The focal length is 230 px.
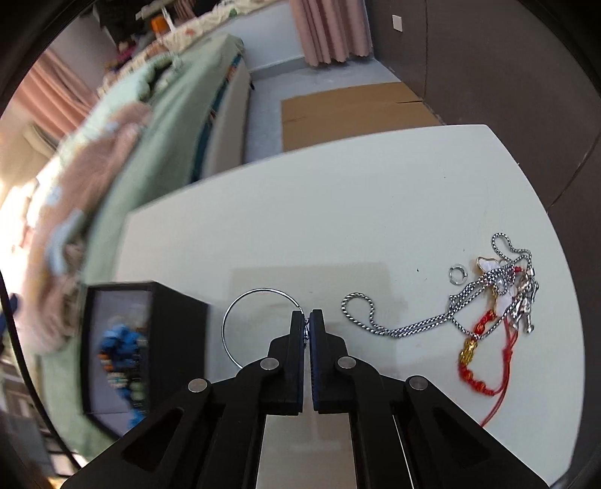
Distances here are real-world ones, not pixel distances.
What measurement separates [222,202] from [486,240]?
0.22m

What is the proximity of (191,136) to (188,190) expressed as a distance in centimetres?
33.1

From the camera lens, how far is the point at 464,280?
122 mm

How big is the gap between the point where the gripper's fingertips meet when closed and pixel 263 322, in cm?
3.3

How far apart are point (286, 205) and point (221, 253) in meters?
0.06

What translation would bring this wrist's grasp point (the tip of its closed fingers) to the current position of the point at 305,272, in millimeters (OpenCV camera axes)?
(0, -27, 23)

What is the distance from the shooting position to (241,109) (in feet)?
2.69

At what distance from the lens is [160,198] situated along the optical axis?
317 millimetres

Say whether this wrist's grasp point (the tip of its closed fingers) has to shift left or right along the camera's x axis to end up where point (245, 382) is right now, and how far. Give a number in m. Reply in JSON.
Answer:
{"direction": "left", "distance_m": 0.020}

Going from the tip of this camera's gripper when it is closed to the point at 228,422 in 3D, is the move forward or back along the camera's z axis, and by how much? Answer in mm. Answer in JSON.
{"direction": "back", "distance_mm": 79}

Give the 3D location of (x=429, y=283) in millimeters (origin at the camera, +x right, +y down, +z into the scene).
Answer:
(78, 15, 128)

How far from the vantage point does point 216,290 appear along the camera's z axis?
0.540 ft

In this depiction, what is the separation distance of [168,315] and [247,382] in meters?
0.08

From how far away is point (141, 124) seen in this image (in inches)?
14.68

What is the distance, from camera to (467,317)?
11.3cm

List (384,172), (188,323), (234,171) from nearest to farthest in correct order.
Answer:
(188,323) < (384,172) < (234,171)

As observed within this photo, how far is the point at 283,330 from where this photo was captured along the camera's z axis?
0.465ft

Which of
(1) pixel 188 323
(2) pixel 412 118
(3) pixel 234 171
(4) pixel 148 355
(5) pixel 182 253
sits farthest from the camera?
(2) pixel 412 118

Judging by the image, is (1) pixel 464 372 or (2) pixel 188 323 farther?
(2) pixel 188 323

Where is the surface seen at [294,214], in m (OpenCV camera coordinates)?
(-0.007, -0.033, 0.172)

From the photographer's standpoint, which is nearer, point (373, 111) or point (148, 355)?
point (148, 355)

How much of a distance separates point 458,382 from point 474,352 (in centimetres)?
2.1

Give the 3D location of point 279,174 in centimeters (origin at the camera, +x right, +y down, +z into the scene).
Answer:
(-2.2, -7.3, 19.2)

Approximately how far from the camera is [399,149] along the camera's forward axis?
0.562 ft

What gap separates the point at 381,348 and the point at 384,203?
0.324ft

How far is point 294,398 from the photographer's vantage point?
0.07m
